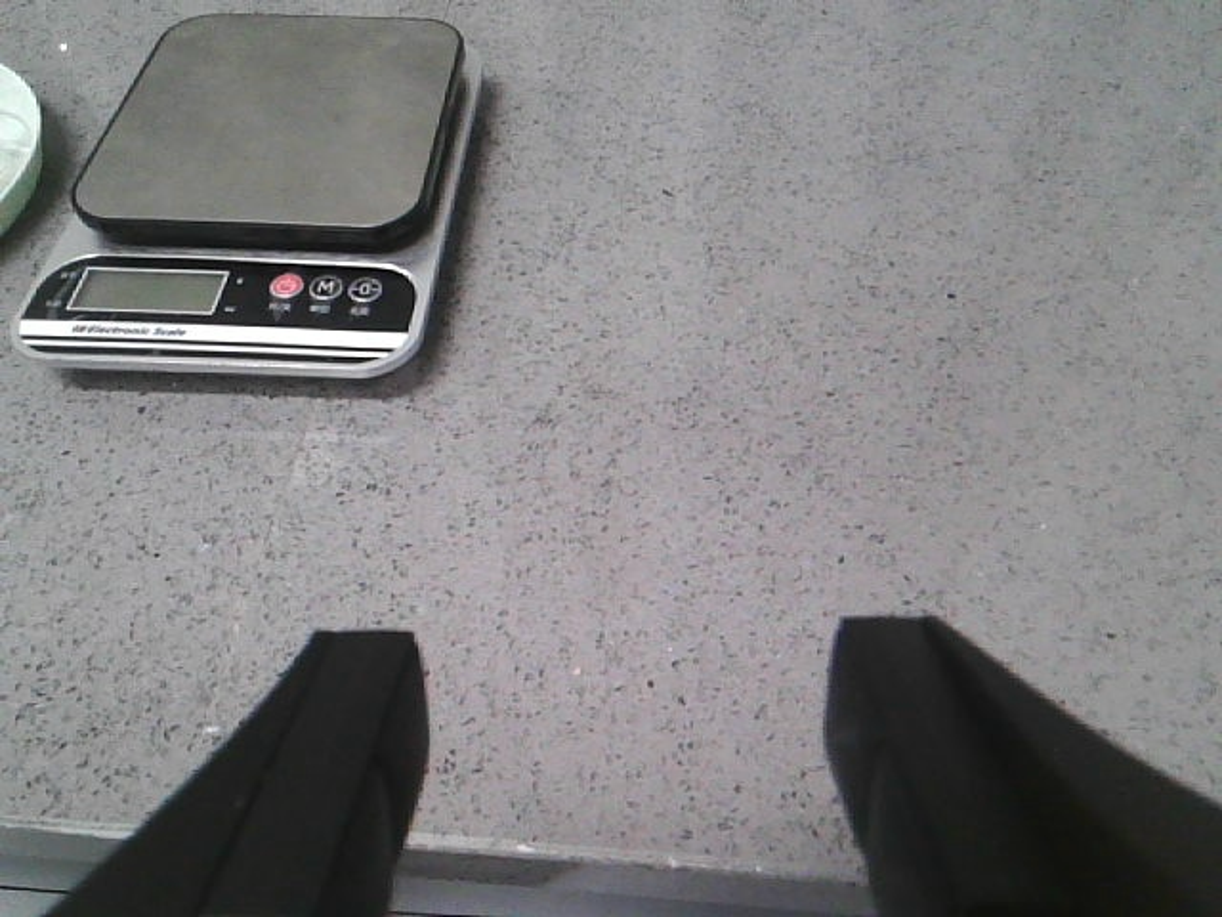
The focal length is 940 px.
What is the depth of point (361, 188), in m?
0.36
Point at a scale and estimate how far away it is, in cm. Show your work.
Pixel: (264, 191)
Edges: (74, 187), (454, 201)
Size in pixels = sqrt((454 - 74)^2 + (201 - 187)^2) = 380 px
True size ≈ 14.3 cm
Depth = focal length * true size / size in pixels = 940 * 14.3 / 380 = 35.4 cm
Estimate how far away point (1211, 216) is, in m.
0.40
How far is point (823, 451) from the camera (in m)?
0.33
